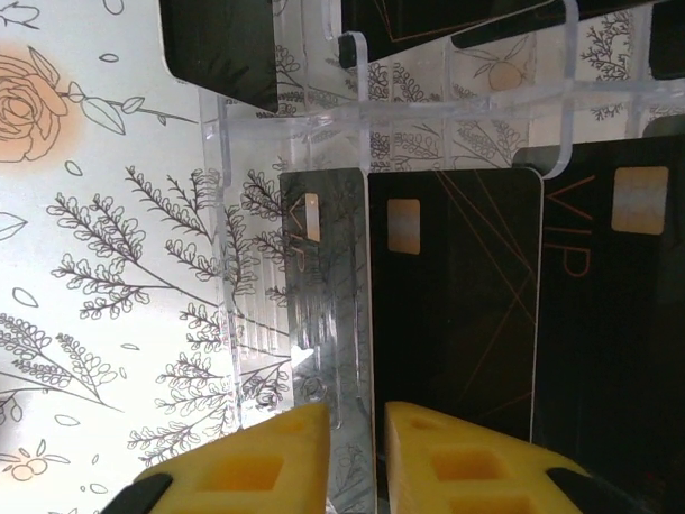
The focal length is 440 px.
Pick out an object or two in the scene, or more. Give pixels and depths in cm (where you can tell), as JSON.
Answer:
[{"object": "clear rack", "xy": [271, 132]}, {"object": "credit card", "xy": [456, 312], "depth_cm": 8.3}]

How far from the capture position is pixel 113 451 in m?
0.130

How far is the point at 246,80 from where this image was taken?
0.325 feet

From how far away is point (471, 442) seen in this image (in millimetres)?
71

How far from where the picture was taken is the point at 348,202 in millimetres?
90

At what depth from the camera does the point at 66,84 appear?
0.365 ft

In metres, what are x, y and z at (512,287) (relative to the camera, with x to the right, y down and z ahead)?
(0.029, 0.005, 0.073)

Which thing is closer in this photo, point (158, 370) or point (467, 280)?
point (467, 280)

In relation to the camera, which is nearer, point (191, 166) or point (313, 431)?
point (313, 431)

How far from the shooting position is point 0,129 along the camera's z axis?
0.110 m

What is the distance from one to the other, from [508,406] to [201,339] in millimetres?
89

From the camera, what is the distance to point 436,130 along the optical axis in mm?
136

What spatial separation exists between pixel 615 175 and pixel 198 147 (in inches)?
3.94

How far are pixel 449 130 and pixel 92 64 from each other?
101 millimetres

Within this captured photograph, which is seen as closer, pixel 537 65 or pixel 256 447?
pixel 256 447

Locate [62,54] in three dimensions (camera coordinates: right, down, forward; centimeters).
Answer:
(-7.0, -5.1, 11.0)

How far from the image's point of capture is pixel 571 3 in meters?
0.066

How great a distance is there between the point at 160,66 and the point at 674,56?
0.113 meters
